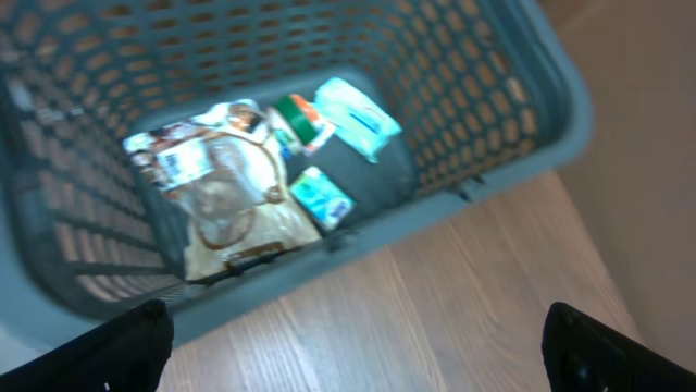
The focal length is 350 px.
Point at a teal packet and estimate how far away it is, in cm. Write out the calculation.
Pixel: (346, 107)
Opposite edges: (319, 87), (385, 144)
Size in the image = √((385 - 319)² + (144 - 87)²) = 87 px
Physical size ≈ 12.4 cm
Depth = focal length × physical size / size in the image = 350 × 12.4 / 87 = 49.9 cm
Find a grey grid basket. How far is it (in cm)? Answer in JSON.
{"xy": [120, 65], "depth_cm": 35.6}
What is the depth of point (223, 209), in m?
0.404
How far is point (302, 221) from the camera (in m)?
0.422
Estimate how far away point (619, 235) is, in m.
0.616
